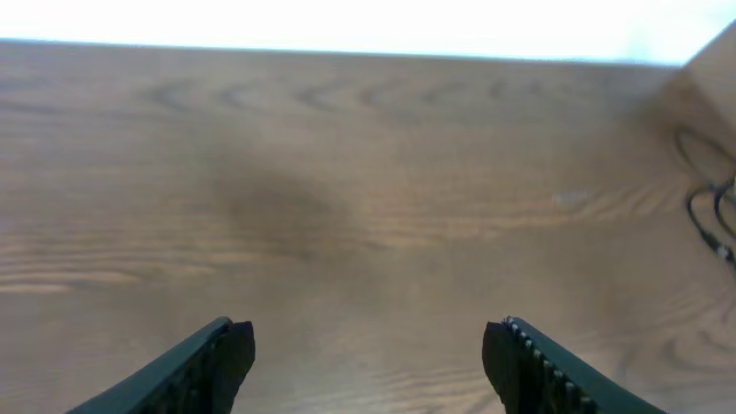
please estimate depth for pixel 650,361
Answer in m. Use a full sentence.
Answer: The distance between the lens and pixel 650,361 is 0.471m.
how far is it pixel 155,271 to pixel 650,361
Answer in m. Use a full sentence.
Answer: The Euclidean distance from pixel 155,271 to pixel 650,361 measures 0.602m.
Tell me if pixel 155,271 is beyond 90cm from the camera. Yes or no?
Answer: no
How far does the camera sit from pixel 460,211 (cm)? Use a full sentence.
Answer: Relative to the camera, pixel 460,211 sits at a depth of 51.5cm.
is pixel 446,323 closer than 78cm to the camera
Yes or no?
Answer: yes
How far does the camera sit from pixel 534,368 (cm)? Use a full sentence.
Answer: Along the camera's viewing axis, pixel 534,368 is 7.7cm out.
